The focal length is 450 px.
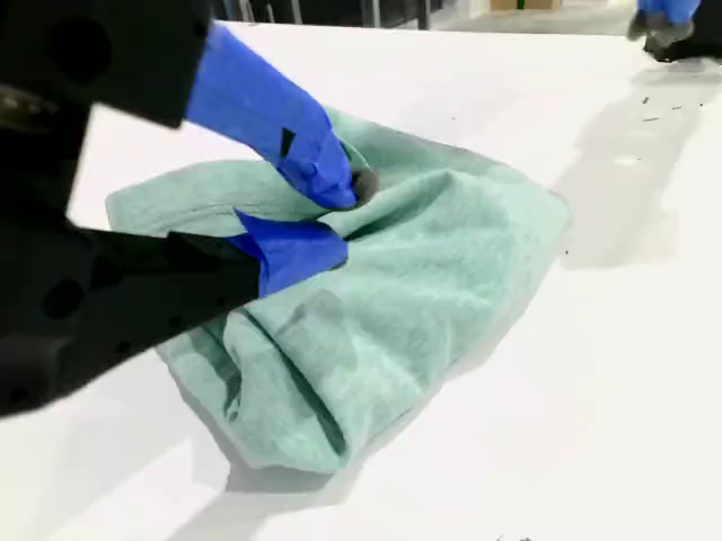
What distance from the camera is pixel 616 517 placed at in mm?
72

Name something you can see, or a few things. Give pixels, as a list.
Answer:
- tshirt (430, 293)

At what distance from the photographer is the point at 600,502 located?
0.243 ft

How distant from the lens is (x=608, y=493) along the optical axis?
7.5 centimetres

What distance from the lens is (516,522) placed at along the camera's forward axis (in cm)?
7.3

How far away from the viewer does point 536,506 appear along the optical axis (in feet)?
0.245

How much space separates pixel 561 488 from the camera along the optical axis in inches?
3.01
